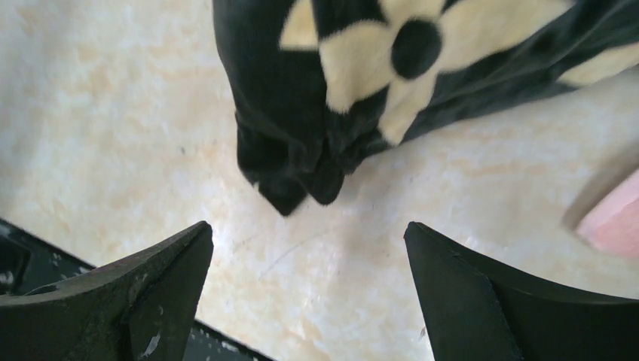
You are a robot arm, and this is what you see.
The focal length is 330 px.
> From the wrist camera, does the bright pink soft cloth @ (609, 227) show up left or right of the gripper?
Confirmed: right.
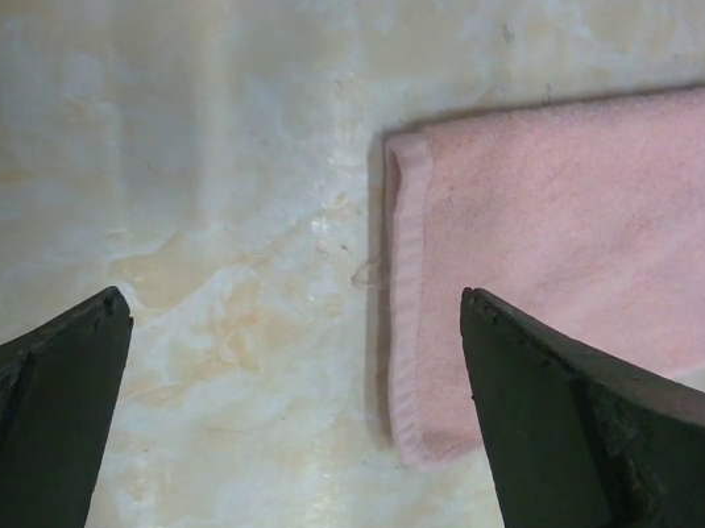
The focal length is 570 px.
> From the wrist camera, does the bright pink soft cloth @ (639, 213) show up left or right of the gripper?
Confirmed: right.
